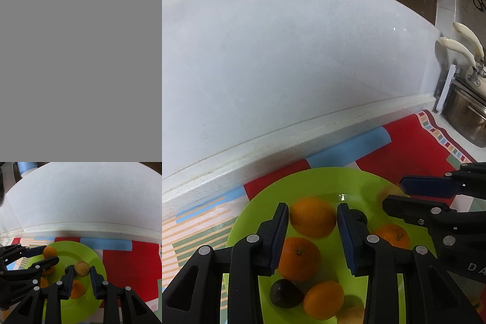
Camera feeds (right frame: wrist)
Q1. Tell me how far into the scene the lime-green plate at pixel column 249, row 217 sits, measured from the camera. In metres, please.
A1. Approximately 0.152 metres

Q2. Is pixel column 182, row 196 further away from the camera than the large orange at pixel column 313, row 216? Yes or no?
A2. Yes

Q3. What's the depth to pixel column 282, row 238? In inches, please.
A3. Approximately 3.6 inches

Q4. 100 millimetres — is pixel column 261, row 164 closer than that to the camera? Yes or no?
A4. No

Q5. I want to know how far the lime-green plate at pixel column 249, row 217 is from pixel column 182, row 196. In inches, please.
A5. Approximately 3.6 inches

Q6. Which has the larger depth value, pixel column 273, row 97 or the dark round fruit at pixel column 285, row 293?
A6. Pixel column 273, row 97

